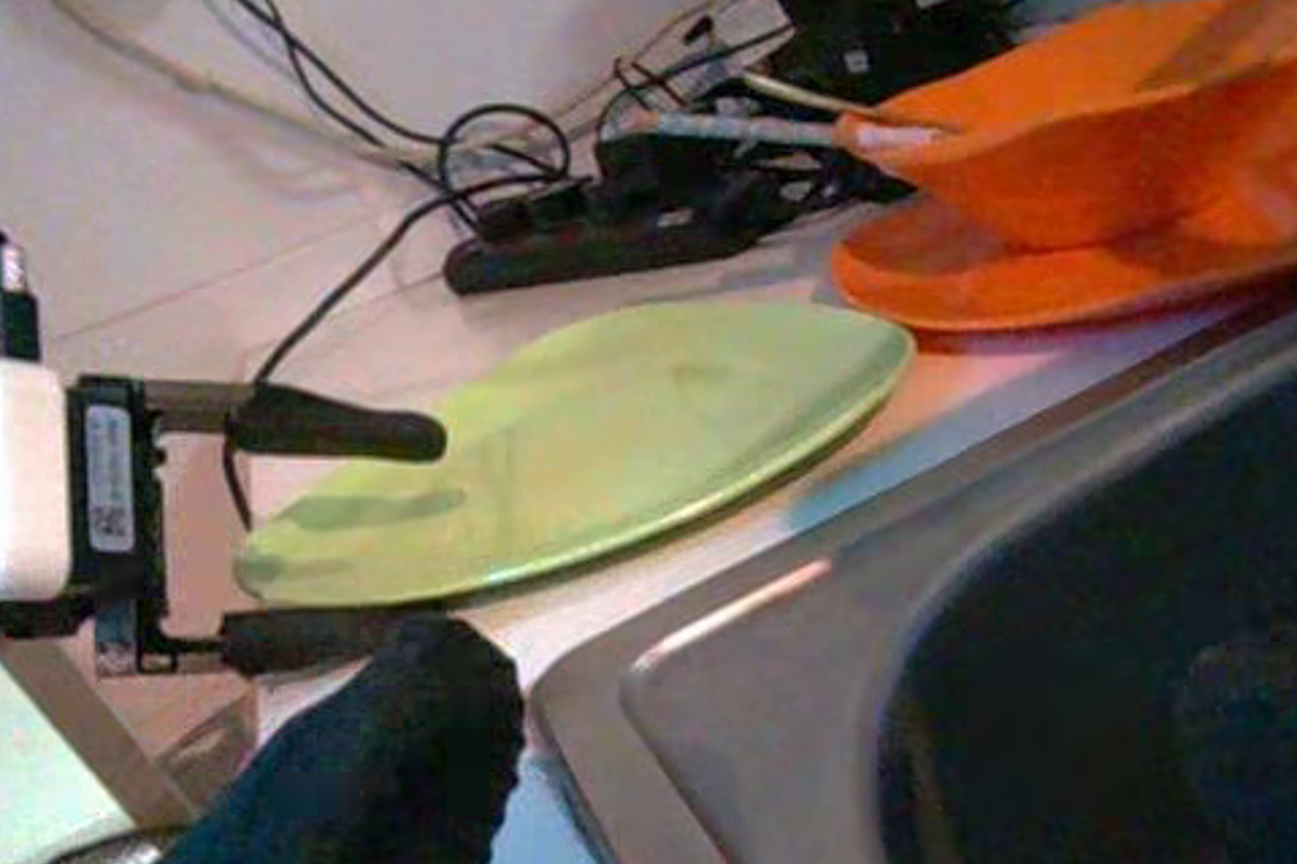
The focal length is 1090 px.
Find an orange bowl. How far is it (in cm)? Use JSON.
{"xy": [1097, 131], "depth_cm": 34.3}
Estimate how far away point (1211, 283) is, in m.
0.32
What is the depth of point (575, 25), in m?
0.78
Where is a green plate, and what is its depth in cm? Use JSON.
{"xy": [640, 421], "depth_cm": 39.1}
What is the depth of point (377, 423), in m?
0.32
